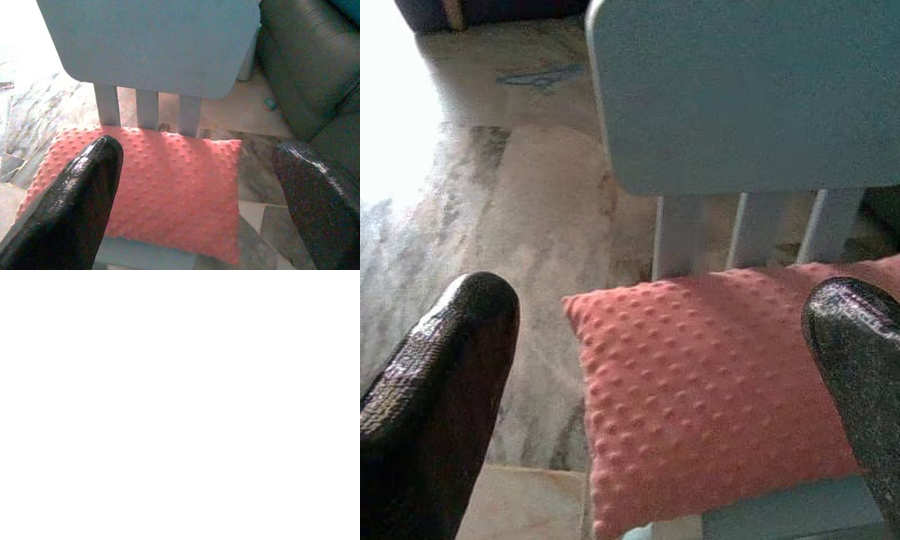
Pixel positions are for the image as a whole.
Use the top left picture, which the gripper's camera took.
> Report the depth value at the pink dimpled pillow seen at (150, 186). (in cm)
Around 42.9 centimetres
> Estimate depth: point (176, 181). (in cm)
Around 43.7 centimetres
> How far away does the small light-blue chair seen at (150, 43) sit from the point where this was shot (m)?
Around 0.407 metres
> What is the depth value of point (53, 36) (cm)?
Around 42.6 centimetres
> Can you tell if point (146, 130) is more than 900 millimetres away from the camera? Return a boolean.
False
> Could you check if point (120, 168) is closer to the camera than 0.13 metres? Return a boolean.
True
